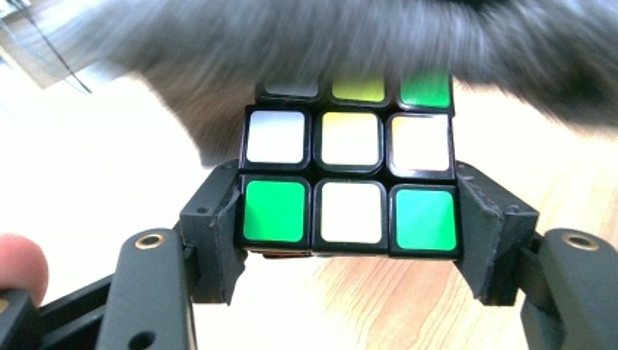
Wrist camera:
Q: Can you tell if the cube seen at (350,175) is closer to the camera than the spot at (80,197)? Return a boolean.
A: True
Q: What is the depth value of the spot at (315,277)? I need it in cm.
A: Around 19.7cm
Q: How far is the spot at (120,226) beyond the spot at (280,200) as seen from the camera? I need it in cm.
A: Around 16.8cm
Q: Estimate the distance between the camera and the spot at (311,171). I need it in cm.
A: Around 9.2cm
